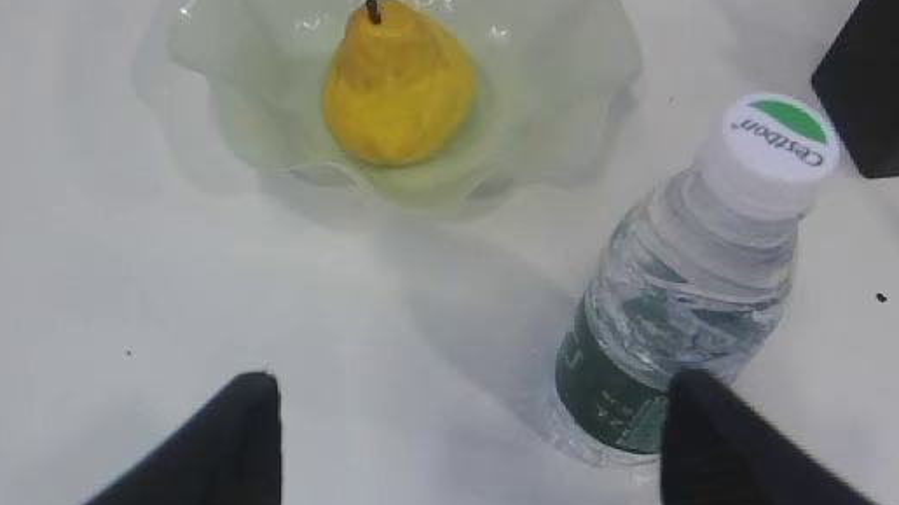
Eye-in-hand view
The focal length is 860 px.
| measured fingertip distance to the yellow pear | 0.270 metres |
